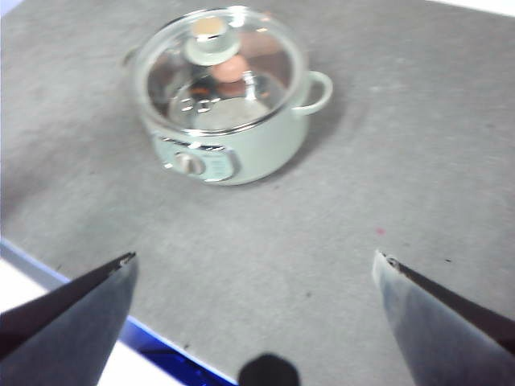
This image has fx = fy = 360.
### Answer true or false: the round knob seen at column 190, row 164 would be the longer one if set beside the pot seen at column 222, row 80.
False

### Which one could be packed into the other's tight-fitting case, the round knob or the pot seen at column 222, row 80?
The round knob

